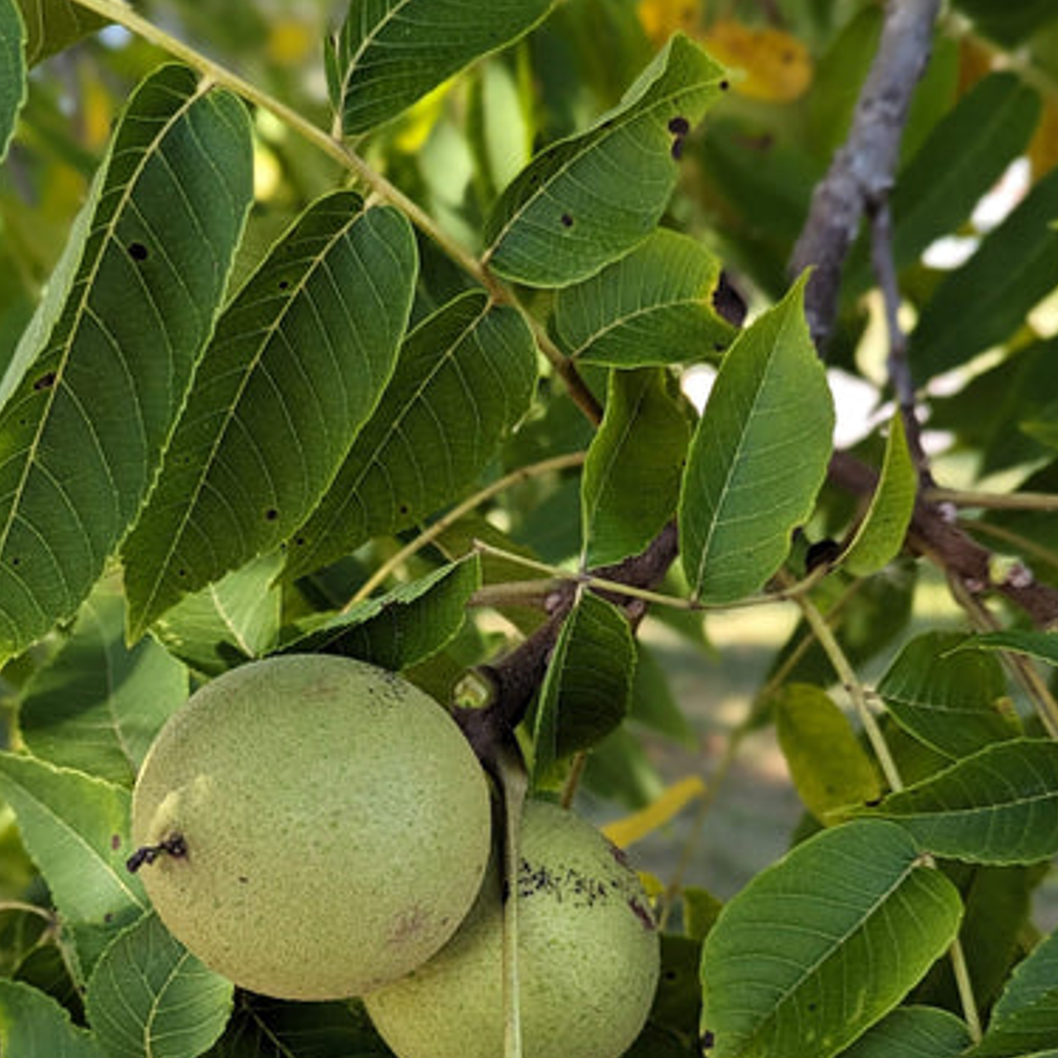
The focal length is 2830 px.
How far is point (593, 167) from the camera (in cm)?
41.4
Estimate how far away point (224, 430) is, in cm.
40.6
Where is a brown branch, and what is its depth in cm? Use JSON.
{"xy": [873, 131], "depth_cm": 57.0}
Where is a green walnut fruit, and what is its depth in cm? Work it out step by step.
Pixel: (311, 825)
Endpoints: (134, 808), (486, 844)
Span in pixels = √((486 − 134)² + (844 − 808)²) = 354 px
True span ≈ 4.8 cm
Depth = focal length × true span / span in pixels = 2830 × 4.8 / 354 = 38.4 cm
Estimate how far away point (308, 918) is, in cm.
38.3
